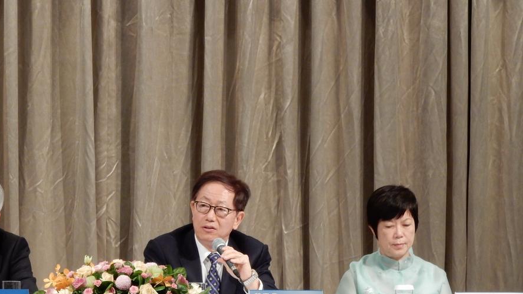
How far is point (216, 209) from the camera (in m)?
10.165
